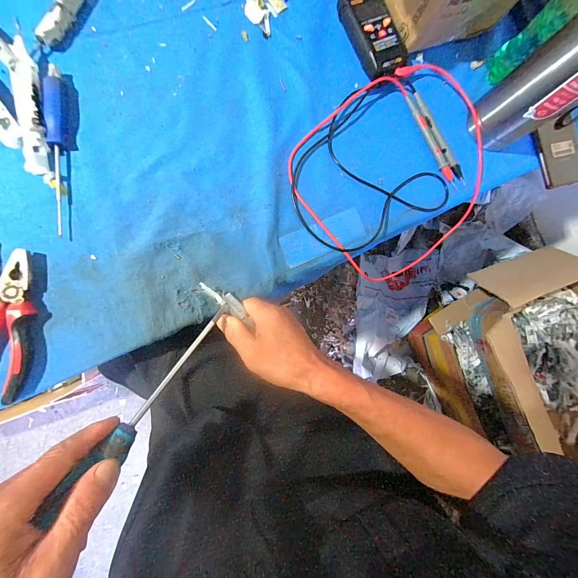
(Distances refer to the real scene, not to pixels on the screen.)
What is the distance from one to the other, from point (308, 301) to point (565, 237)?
74.7 centimetres

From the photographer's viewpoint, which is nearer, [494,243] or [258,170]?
[258,170]

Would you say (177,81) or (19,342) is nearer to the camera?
(19,342)

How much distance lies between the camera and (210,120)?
14.32 inches

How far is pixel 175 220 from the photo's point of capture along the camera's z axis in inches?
13.72

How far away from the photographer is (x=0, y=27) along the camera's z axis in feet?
1.098

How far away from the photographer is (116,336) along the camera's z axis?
1.098ft

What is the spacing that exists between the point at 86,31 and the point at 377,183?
1.308 ft

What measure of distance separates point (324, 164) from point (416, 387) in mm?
930

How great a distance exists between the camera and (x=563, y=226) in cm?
78.5

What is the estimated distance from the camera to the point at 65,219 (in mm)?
331

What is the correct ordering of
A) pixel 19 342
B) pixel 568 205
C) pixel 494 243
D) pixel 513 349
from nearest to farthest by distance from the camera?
pixel 19 342, pixel 513 349, pixel 568 205, pixel 494 243

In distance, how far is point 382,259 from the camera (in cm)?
102.9

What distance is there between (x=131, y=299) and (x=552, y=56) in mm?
539

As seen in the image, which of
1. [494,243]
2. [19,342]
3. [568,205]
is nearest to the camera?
[19,342]

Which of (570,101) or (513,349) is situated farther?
(513,349)

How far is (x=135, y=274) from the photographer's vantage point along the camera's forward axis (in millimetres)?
340

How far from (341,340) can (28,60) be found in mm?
934

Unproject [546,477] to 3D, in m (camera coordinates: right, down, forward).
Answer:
(0.229, 0.167, 0.258)

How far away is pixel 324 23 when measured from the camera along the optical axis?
15.46 inches

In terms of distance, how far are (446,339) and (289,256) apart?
67.7 cm

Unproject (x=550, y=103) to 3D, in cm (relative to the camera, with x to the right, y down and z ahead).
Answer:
(29.8, -21.1, 33.1)

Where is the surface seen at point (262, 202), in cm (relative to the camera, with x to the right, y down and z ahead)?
(-3.3, -10.8, 36.5)
